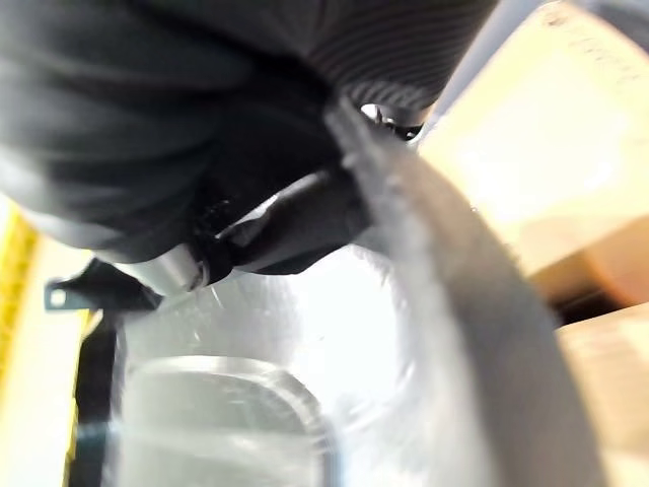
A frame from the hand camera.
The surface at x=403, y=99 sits 8.0 centimeters from the camera.
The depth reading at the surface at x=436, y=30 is 6.0 centimeters.
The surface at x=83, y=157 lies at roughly 5.5 centimeters from the camera.
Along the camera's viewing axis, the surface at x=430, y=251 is 7.6 centimeters out.
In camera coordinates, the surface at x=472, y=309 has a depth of 6.9 centimeters.
